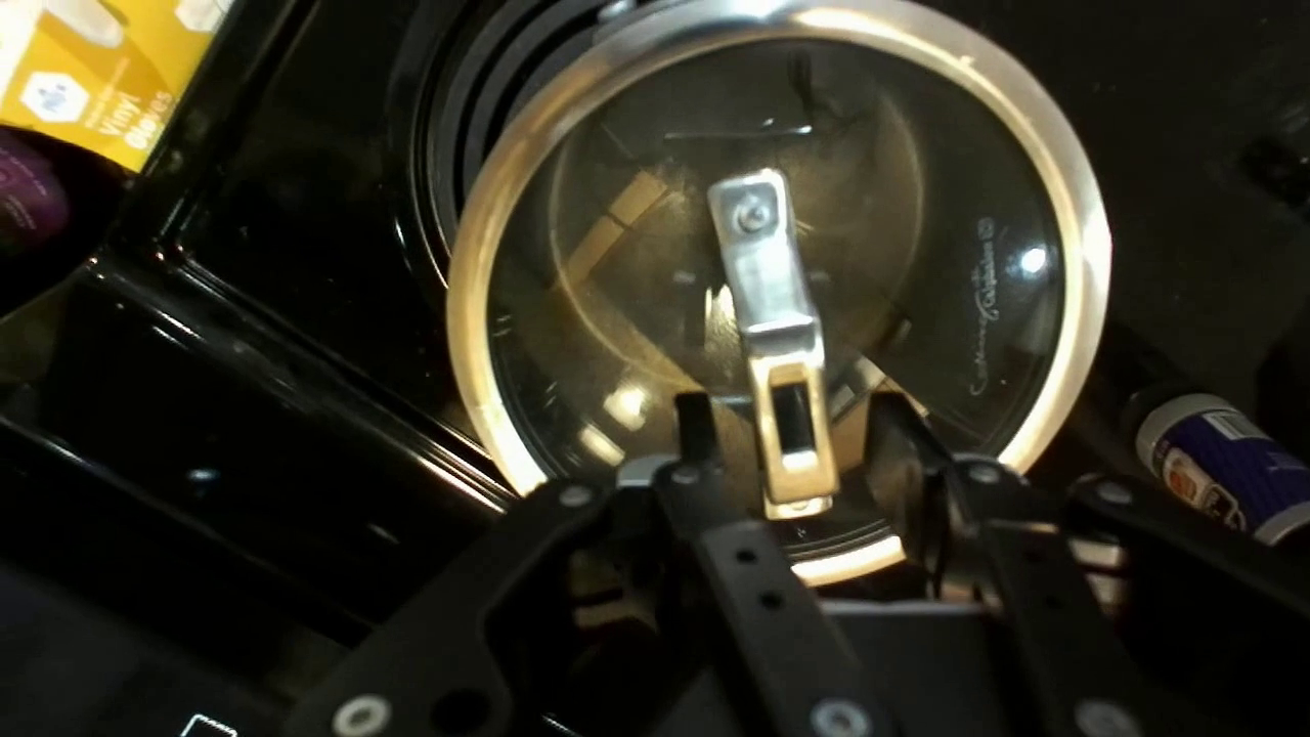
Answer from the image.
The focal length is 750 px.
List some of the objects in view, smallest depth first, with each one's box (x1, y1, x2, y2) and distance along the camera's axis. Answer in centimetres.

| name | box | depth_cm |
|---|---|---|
| glass pot lid | [447, 0, 1109, 582] | 25.1 |
| yellow glove box | [0, 0, 232, 171] | 30.6 |
| purple object | [0, 129, 70, 256] | 31.0 |

